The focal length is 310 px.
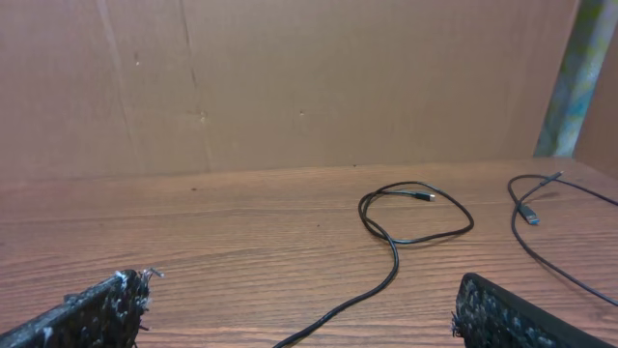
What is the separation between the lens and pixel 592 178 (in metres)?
0.54

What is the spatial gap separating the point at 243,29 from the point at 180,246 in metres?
0.38

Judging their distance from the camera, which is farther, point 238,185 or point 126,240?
point 238,185

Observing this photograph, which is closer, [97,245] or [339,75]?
[97,245]

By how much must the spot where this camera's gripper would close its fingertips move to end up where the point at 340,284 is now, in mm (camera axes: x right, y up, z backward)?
(38, -90, -254)

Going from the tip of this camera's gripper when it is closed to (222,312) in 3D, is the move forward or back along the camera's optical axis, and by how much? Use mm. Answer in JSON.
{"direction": "forward", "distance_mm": 227}

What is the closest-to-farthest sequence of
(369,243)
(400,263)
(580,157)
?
(400,263) < (369,243) < (580,157)

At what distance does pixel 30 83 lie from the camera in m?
0.58

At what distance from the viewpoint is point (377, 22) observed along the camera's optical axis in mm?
541

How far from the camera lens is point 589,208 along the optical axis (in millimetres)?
461

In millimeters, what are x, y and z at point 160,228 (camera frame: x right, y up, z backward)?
(-218, -84, -467)

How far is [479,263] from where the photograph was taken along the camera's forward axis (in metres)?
0.37

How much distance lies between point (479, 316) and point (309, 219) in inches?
15.33

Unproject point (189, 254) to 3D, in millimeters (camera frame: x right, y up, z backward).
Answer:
(-153, -108, -409)

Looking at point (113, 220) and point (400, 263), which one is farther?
point (113, 220)

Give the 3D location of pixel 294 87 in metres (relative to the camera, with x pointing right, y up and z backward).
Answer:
(-0.023, 0.158, -0.585)

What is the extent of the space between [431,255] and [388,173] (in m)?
0.24

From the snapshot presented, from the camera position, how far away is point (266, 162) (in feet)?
2.12

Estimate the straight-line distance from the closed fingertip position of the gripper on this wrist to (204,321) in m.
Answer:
0.27

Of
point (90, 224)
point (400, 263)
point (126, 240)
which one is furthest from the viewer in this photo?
point (90, 224)

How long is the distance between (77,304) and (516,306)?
99mm

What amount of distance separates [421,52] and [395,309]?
44.6 cm

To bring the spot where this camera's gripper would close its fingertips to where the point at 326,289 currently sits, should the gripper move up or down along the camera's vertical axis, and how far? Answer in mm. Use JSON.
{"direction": "down", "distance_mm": 94}

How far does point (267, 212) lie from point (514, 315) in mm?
439

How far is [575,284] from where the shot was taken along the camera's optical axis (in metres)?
0.33

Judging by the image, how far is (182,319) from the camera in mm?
316

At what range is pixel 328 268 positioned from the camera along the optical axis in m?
0.37
